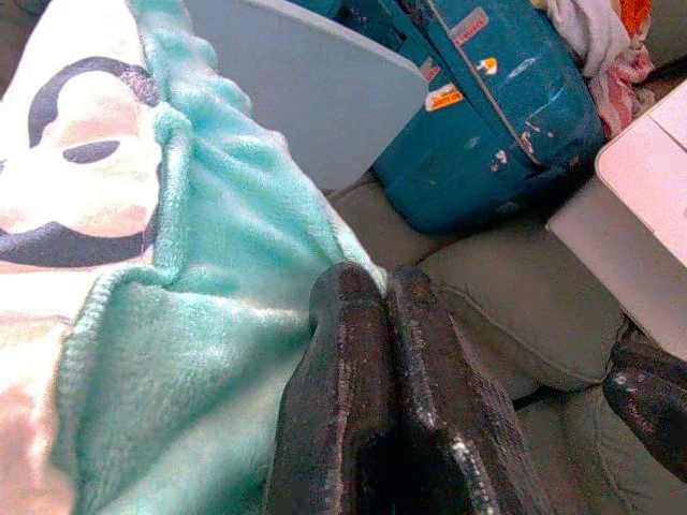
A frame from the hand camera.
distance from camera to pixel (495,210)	0.627 m
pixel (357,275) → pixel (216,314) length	0.031 m
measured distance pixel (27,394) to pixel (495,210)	0.628 m
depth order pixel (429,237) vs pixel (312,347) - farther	pixel (429,237)
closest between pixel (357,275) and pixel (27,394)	pixel (27,394)
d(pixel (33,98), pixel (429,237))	0.570 m
